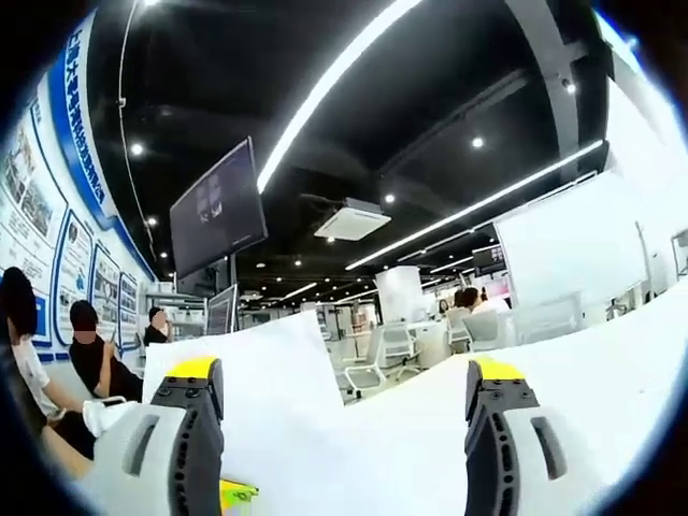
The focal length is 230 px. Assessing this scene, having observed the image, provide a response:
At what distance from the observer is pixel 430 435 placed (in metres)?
0.302

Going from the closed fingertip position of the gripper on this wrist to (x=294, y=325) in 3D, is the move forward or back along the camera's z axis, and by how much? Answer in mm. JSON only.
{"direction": "forward", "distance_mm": 79}

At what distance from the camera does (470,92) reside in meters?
1.771

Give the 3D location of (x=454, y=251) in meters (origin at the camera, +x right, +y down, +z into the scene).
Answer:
(3.025, -0.289, 5.730)

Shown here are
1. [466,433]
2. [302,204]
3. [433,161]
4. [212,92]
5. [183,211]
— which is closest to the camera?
[466,433]

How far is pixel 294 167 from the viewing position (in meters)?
2.720

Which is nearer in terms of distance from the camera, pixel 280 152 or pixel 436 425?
pixel 436 425

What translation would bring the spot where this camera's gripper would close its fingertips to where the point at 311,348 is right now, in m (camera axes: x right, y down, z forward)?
(-0.042, 0.024, 0.066)

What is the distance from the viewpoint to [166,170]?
2.111 m

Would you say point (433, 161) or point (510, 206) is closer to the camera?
point (433, 161)

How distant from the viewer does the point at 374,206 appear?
345.9 centimetres

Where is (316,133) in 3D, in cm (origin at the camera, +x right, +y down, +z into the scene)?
(-32.1, -147.3, 230.3)

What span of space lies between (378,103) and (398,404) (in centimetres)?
260.3

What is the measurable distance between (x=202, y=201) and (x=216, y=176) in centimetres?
11.8

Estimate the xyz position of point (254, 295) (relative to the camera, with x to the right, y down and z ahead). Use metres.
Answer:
(-2.253, 0.840, 5.309)

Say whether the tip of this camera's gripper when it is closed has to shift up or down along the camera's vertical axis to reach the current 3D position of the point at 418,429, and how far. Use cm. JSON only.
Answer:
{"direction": "down", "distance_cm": 27.7}

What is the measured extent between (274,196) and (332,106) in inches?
63.86

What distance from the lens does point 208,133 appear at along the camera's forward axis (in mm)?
1894

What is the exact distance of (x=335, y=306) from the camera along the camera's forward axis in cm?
531.9

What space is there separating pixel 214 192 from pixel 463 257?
20.409 feet

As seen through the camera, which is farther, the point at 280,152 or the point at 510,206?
the point at 510,206

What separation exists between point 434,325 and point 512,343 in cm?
271.4

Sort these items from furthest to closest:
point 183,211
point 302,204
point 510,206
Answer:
point 510,206, point 302,204, point 183,211

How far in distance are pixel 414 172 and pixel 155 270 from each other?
5960mm

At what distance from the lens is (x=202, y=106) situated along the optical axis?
1.569 metres

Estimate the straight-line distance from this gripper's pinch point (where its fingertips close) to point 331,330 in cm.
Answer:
517.7

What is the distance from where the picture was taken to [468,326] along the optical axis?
1.792m
